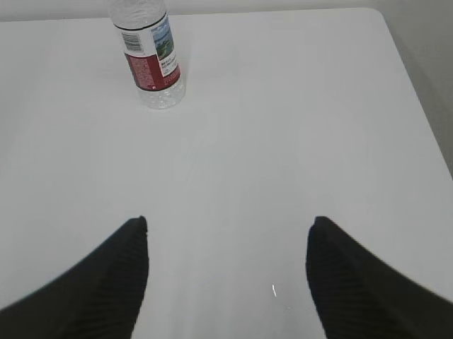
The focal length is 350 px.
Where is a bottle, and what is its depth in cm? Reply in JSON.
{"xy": [140, 20], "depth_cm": 38.3}
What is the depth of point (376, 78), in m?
0.49
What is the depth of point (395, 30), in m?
0.65
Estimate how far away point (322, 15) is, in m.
0.60
